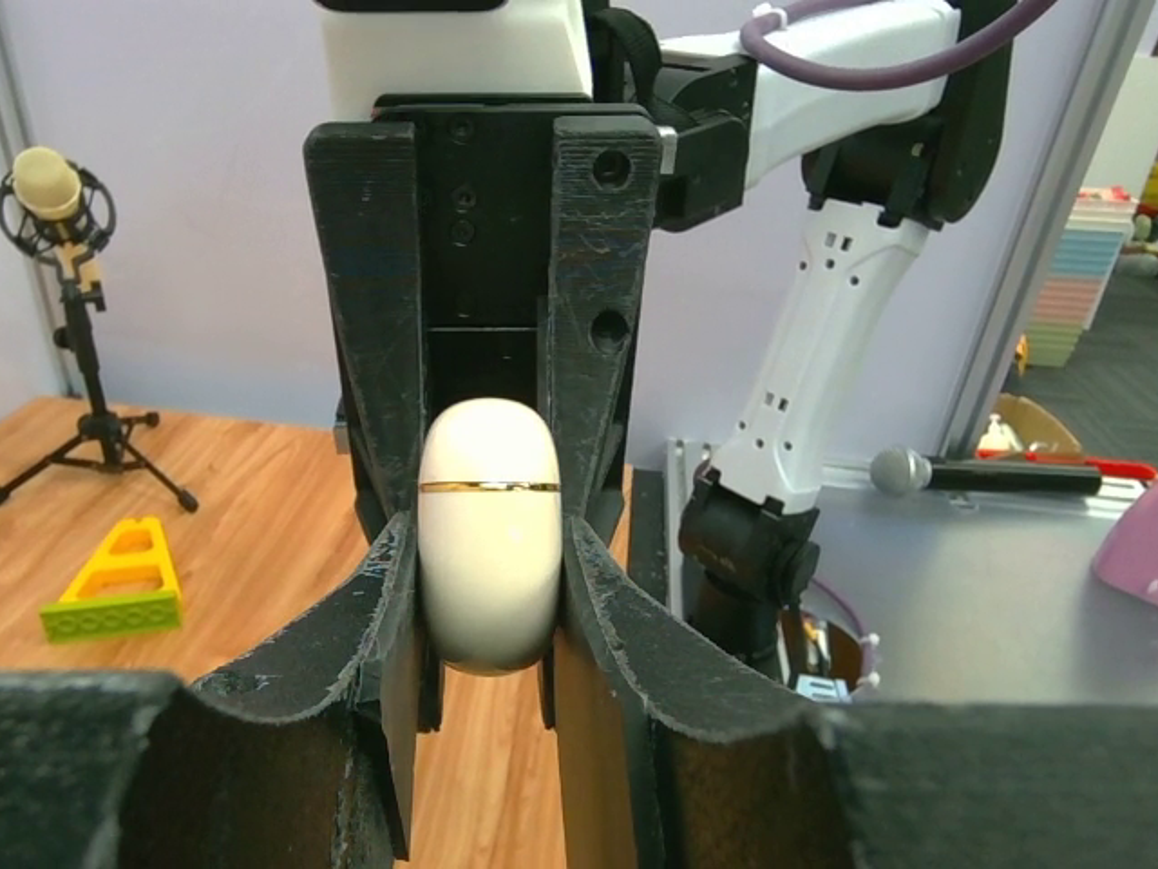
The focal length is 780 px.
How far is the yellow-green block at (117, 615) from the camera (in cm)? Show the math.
Actual size ≈ 9.8 cm
Edge pixels: (43, 625), (180, 608)
Apparent size = √((180 − 43)² + (625 − 608)²) = 138 px
Distance from the camera = focal length × actual size / apparent size = 780 × 9.8 / 138 = 55.4 cm
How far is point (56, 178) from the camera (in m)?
0.650
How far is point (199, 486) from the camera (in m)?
0.781
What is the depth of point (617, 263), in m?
0.164
